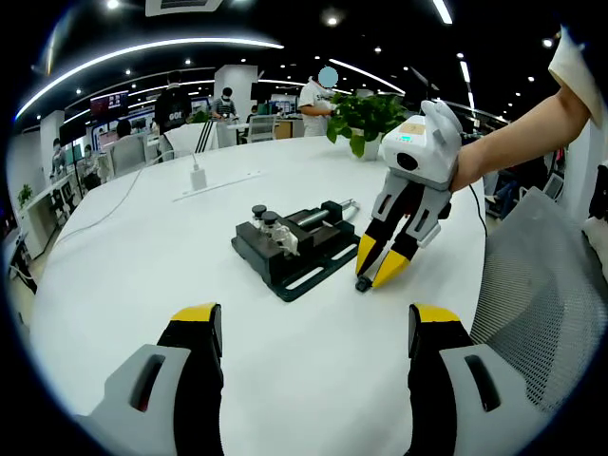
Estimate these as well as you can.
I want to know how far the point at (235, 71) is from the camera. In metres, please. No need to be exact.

Approximately 4.27 metres.

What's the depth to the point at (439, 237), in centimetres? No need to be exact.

I'd say 32 centimetres.

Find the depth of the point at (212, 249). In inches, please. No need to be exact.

It's roughly 11 inches from the lens.

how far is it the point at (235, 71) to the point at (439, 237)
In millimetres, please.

Straight line: 6323 millimetres.

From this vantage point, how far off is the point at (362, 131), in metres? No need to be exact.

The camera is 0.69 metres from the point at (362, 131).

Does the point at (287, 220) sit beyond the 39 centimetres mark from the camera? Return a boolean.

false

